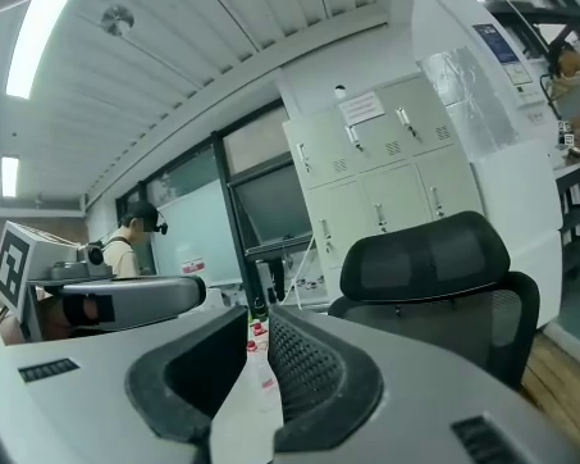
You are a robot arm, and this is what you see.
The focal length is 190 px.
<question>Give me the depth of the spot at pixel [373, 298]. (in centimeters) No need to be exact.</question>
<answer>45 centimeters</answer>
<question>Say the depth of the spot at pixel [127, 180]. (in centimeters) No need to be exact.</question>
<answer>232 centimeters</answer>
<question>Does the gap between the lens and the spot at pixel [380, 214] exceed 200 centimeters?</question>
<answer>no</answer>
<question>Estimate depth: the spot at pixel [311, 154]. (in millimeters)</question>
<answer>1031 millimeters</answer>
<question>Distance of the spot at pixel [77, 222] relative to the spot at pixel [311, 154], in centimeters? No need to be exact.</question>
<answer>460 centimeters</answer>
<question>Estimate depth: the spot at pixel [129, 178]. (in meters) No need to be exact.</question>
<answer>2.31 meters</answer>
